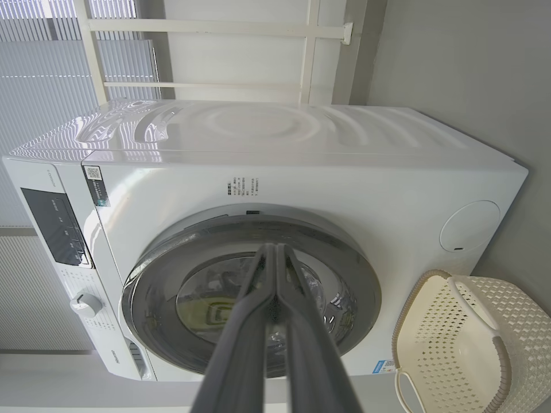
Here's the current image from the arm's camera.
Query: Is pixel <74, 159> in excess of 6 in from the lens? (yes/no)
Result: Yes
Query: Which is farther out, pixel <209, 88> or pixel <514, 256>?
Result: pixel <209, 88>
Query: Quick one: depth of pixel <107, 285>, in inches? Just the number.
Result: 19.4
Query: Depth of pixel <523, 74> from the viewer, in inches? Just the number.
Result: 17.5
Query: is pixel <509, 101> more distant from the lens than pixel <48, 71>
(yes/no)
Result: No
